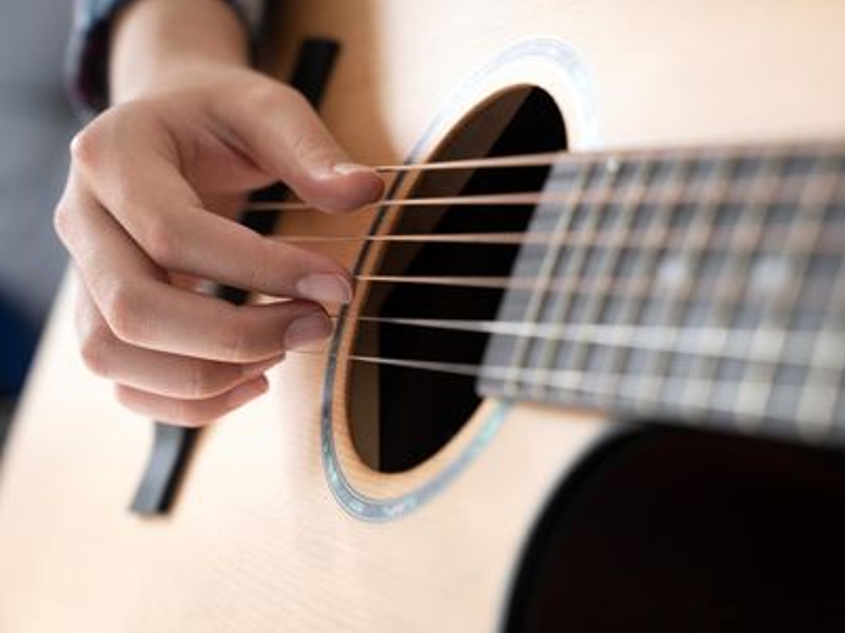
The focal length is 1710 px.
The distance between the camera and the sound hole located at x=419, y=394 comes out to 444 millimetres.
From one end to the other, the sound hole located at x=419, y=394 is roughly 106 millimetres.
